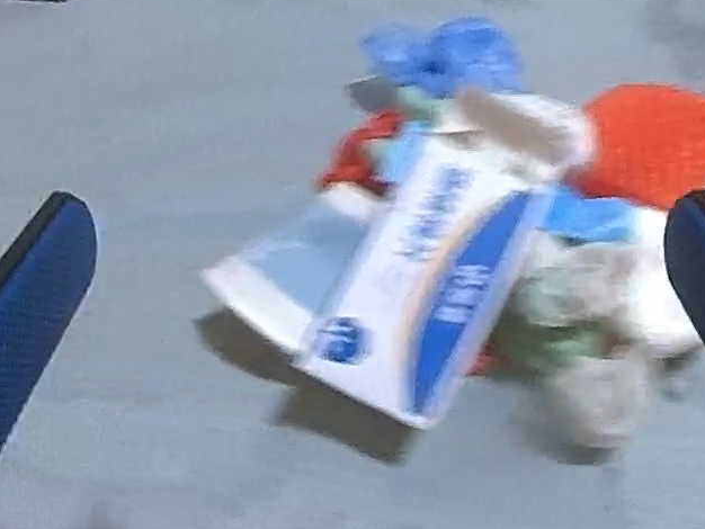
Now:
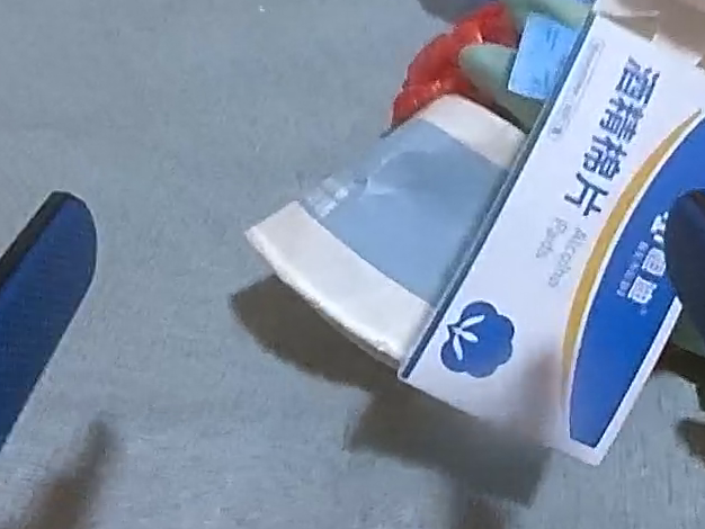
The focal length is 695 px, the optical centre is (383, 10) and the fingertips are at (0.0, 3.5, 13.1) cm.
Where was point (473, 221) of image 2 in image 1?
[343, 264]
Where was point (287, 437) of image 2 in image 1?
[230, 416]
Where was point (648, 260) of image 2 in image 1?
[457, 295]
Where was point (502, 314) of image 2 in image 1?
[365, 326]
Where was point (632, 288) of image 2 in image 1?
[446, 313]
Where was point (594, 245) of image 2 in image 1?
[422, 284]
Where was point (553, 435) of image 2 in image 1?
[402, 408]
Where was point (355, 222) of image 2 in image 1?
[279, 266]
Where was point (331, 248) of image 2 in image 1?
[262, 284]
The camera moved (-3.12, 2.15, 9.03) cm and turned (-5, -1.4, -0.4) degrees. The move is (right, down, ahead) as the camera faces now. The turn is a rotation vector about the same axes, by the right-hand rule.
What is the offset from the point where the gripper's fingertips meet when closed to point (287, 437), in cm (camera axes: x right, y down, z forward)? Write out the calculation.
Match in image 1: (230, 416)
Lens distortion: too large to triangulate
Depth by eye ≈ 17.7 cm
Right of the camera ≈ -2.9 cm
Down from the camera ≈ 12.7 cm
From the fingertips = (right, down, depth) − fingertips = (-2.9, 12.7, 17.7) − (0.0, 3.5, 13.1) = (-2.9, 9.2, 4.6) cm
Between the fingers? no
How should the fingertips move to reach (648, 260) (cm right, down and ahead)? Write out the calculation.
Match in image 1: (457, 295)
Lens distortion: too large to triangulate
Depth by eye ≈ 14.9 cm
Right of the camera ≈ 6.3 cm
Down from the camera ≈ 6.0 cm
From the fingertips = (right, down, depth) − fingertips = (6.3, 6.0, 14.9) − (0.0, 3.5, 13.1) = (6.3, 2.5, 1.8) cm
Between the fingers? no
